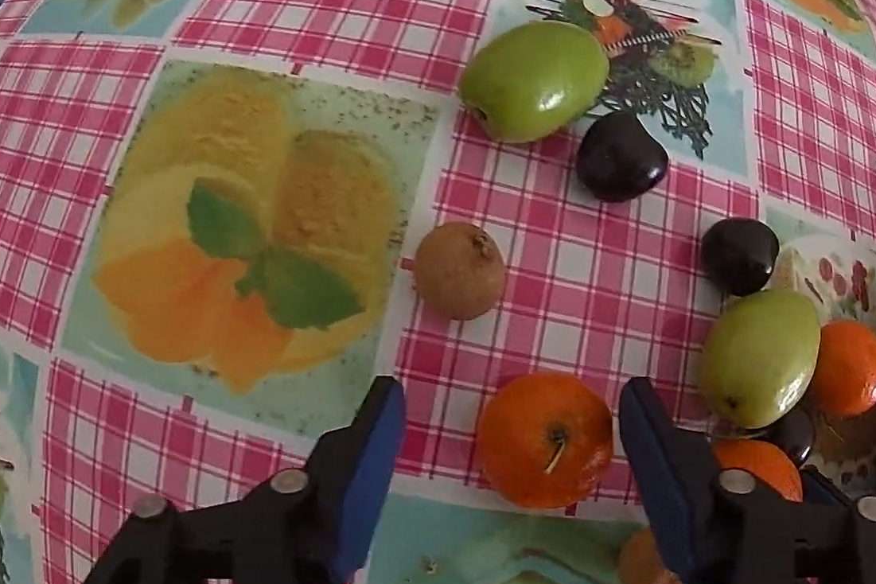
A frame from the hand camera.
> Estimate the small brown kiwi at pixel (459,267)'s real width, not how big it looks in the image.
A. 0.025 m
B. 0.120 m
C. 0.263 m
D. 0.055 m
A.
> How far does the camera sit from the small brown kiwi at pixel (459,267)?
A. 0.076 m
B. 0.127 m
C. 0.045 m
B.
